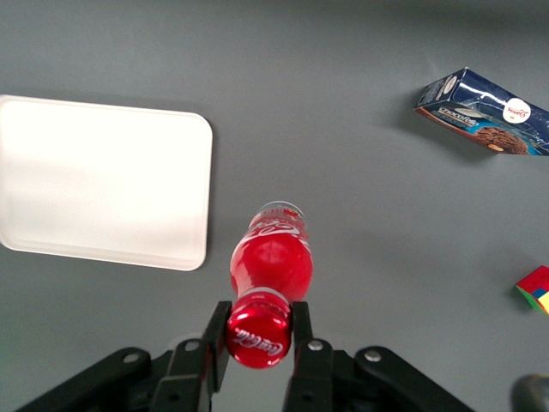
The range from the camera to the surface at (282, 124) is 21.1 in.
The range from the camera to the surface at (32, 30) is 20.9 in.
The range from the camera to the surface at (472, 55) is 19.8 in.
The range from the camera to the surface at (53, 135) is 22.0 in.
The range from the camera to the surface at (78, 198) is 22.6 in.
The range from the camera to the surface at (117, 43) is 20.8 in.
